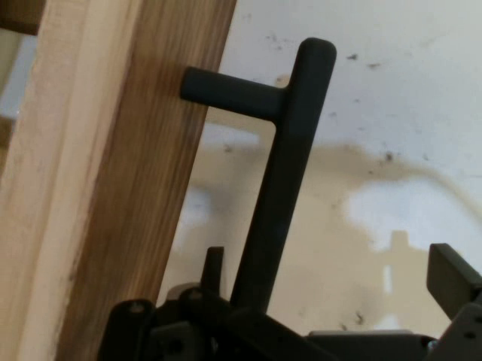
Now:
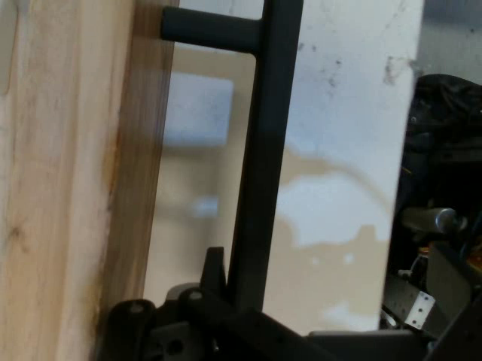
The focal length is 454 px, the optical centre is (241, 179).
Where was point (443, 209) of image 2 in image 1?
out of view
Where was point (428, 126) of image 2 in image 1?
out of view
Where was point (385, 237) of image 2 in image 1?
out of view
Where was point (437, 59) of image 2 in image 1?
out of view
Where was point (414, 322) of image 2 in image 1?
out of view
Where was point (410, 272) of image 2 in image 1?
out of view
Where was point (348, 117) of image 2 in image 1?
out of view
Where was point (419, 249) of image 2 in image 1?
out of view
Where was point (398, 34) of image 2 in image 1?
out of view
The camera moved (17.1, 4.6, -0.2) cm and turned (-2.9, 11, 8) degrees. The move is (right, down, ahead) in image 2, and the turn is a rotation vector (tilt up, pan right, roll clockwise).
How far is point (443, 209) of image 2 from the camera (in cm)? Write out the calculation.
Same point in image 1: out of view, so can't triangulate
Estimated depth: about 62.7 cm
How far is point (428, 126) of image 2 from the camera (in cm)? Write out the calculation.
Same point in image 1: out of view, so can't triangulate
Estimated depth: about 70.0 cm
